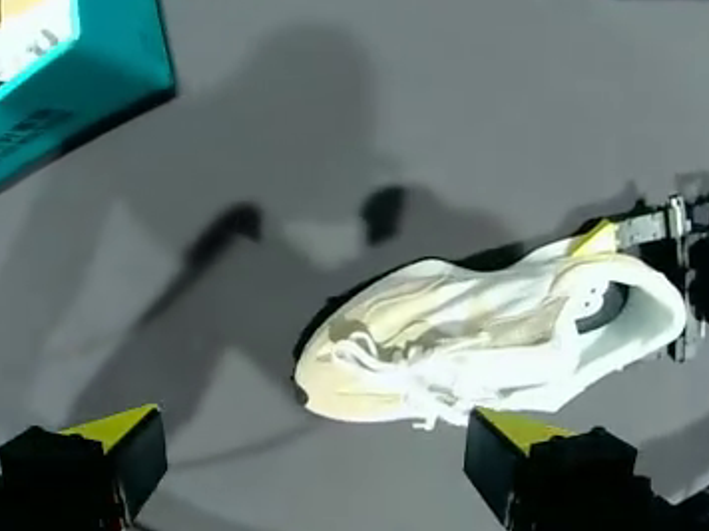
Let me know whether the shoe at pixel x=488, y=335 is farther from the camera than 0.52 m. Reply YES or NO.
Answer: NO
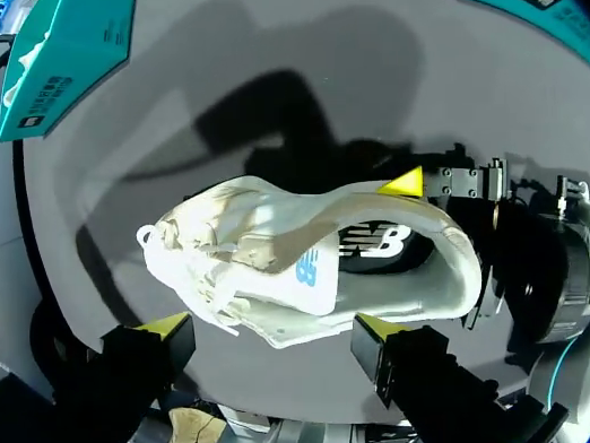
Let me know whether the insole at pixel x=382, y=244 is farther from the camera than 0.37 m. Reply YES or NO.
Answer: NO
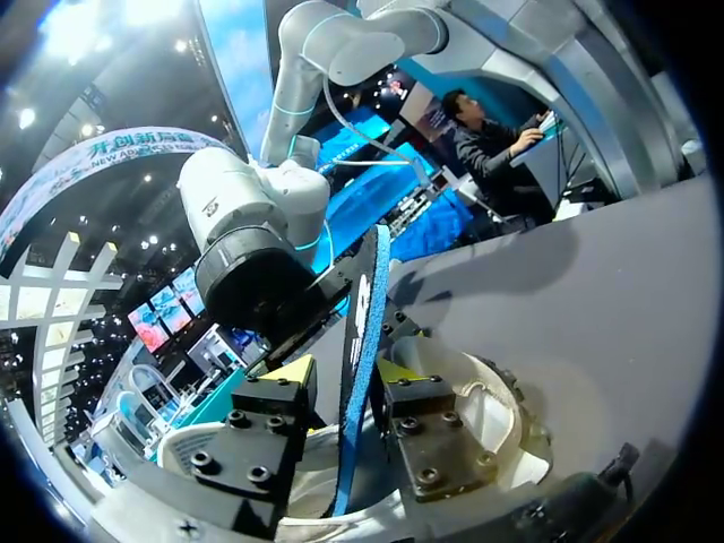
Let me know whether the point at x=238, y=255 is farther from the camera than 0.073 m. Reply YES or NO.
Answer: YES
